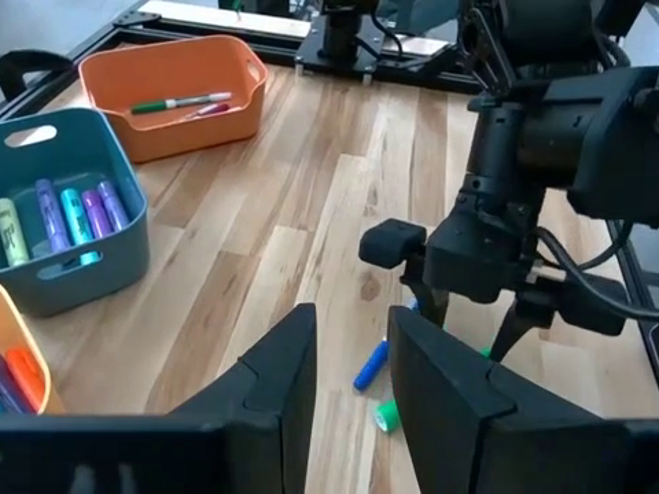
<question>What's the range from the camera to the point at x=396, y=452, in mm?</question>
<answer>It's roughly 324 millimeters from the lens.</answer>
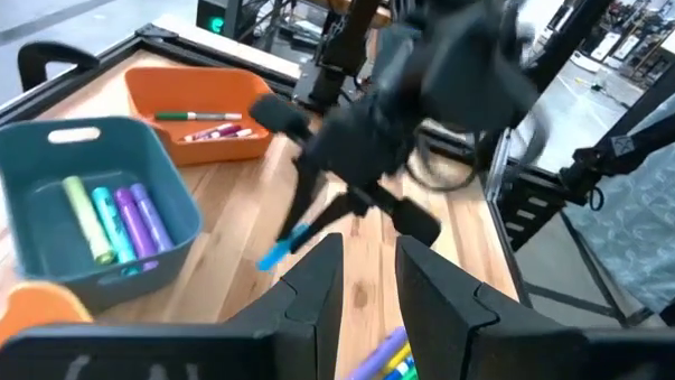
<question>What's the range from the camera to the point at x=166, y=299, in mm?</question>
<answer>It's roughly 367 millimeters from the lens.</answer>
